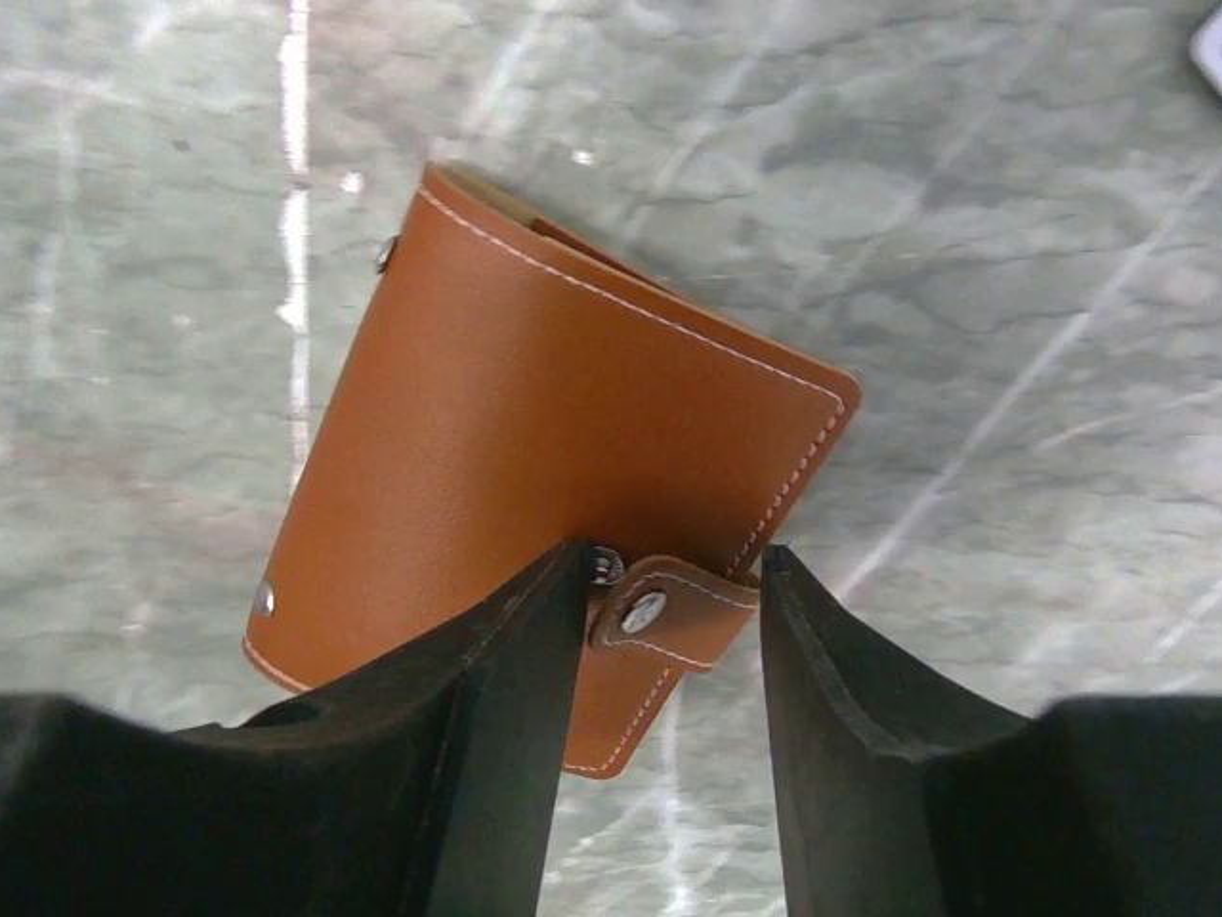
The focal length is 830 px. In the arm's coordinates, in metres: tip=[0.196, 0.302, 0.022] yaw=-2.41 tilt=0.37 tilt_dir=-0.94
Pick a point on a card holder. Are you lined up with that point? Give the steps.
Card holder: at (560, 409)
Spot straight below the gripper: (664, 558)
Gap right in the image ~ -0.016 m
Gap up in the image ~ 0.030 m
Image right, in the arm's axes = (cos(yaw), sin(yaw)) = (cos(-2.41), sin(-2.41)) = (-0.744, -0.668)
Image up, in the arm's axes = (-sin(yaw), cos(yaw)) = (0.668, -0.744)
Move = gap right * image right + gap up * image up = -0.016 * (-0.744, -0.668) + 0.030 * (0.668, -0.744) = (0.032, -0.012) m
New position = tip + move = (0.196, 0.302) + (0.032, -0.012) = (0.228, 0.290) m
Distance to move = sqrt(0.032**2 + (-0.012)**2) = 0.034 m
Lined up (within 0.02 m)? 0.034 >= 0.02, so no
